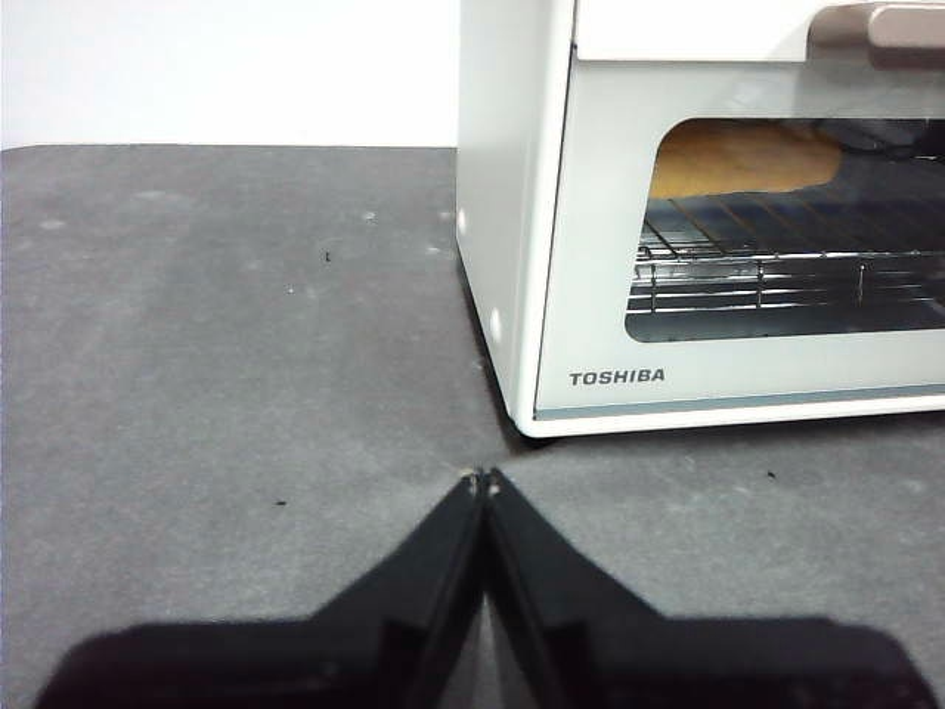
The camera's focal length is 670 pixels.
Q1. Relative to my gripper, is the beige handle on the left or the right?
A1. Right.

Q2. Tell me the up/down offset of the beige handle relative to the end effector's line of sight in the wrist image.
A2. Up 8.9 cm.

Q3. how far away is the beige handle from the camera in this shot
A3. 18.4 cm.

